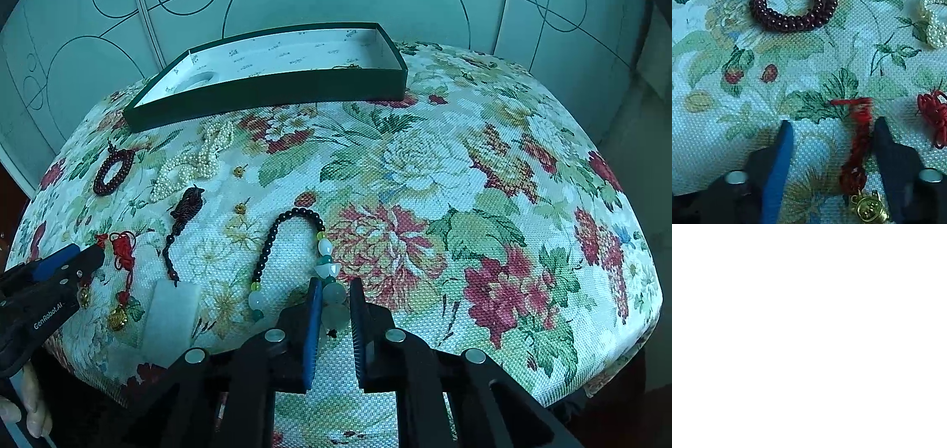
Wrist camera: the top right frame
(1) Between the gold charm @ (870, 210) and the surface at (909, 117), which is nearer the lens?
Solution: gold charm @ (870, 210)
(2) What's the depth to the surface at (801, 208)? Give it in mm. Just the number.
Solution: 121
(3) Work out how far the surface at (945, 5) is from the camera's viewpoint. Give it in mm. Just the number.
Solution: 162
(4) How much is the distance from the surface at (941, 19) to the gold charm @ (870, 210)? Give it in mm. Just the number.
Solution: 133
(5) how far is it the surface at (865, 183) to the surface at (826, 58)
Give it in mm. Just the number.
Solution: 75
